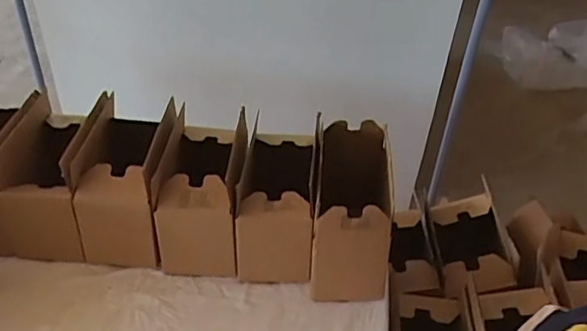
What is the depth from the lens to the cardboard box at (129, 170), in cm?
89.3
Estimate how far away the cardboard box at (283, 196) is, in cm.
88.5
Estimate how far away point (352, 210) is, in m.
0.811
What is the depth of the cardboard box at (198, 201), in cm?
88.6
